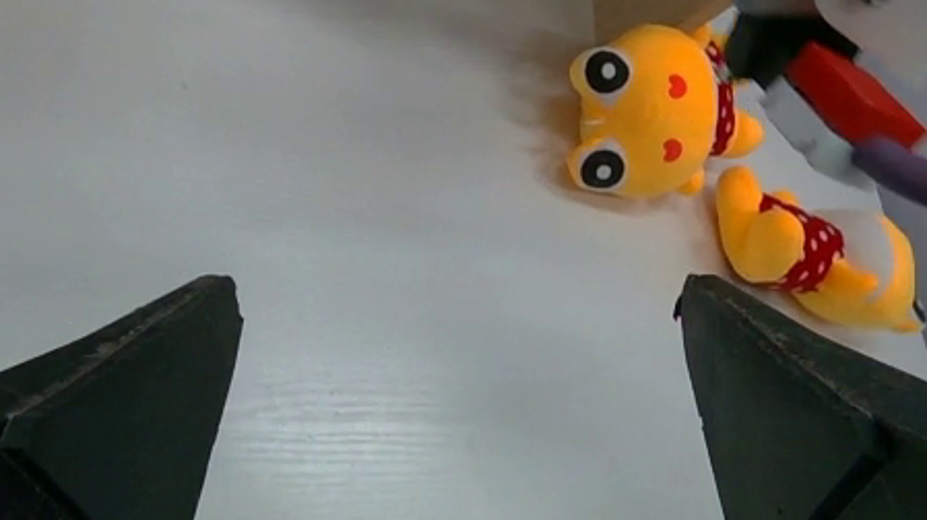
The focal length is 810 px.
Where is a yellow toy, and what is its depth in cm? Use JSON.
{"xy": [657, 100], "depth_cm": 51.1}
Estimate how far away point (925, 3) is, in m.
0.125
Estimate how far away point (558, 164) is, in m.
0.551
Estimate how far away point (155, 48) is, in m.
0.399
